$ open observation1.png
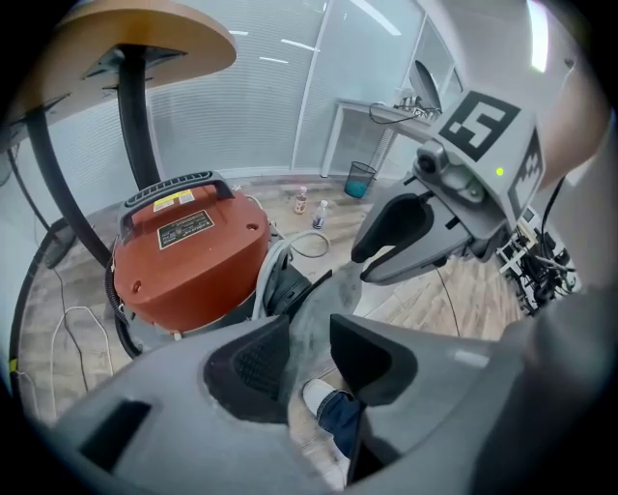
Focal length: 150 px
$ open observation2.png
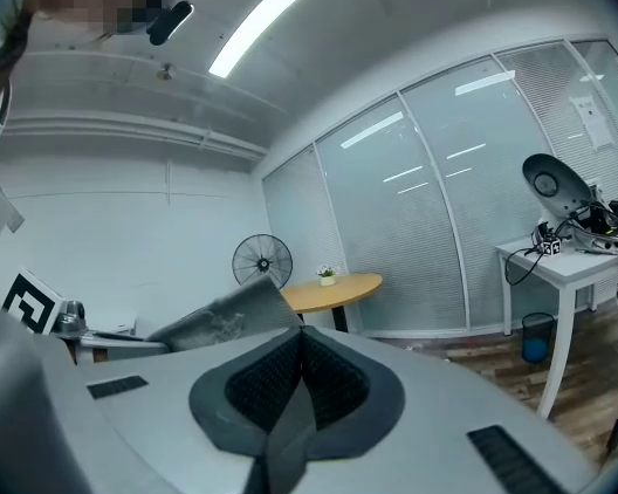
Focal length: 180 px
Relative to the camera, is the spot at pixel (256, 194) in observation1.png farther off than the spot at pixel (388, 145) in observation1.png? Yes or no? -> no
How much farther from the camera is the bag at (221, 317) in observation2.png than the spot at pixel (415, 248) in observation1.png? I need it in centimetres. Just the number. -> 9.1
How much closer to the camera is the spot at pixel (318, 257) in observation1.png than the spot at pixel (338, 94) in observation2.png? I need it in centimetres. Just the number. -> 100.2
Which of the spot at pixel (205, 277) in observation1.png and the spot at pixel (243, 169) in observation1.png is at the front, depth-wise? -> spot at pixel (205, 277) in observation1.png
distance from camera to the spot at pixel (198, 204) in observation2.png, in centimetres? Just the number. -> 205.2
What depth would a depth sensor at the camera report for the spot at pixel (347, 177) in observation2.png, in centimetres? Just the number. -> 179.5
